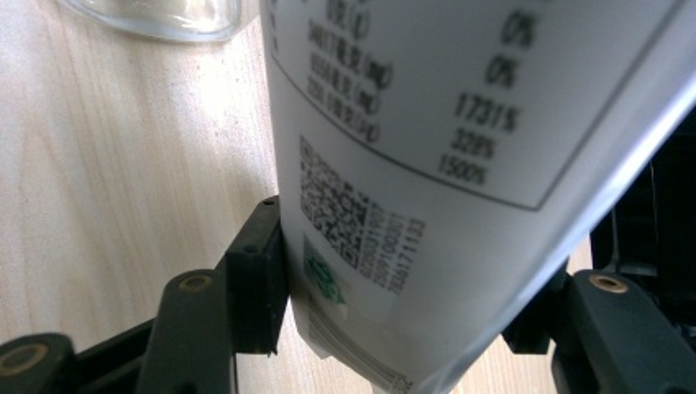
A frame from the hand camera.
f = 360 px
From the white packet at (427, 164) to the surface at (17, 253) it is 5.1 inches.
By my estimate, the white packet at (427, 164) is 1.7 inches from the camera.
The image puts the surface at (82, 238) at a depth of 4.6 inches.
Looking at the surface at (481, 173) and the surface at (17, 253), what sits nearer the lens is the surface at (481, 173).
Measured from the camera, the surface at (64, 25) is 4.6 inches away.
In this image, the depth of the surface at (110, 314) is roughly 4.8 inches.
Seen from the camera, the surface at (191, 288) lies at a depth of 2.7 inches.
